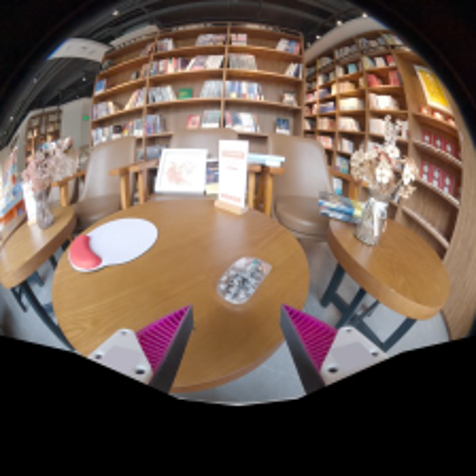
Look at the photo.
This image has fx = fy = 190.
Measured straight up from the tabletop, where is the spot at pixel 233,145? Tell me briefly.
Its height is 20.1 cm.

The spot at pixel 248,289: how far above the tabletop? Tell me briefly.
It's 1.6 cm up.

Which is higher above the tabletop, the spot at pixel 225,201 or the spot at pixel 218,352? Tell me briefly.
The spot at pixel 225,201 is higher.

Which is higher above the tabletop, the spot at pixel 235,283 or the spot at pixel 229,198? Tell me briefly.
The spot at pixel 229,198 is higher.

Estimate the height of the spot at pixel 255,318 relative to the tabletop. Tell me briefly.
Its height is 0.0 cm.

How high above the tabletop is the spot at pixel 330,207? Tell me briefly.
It's 3.3 cm up.

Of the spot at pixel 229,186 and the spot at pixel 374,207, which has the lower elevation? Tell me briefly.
It's the spot at pixel 229,186.

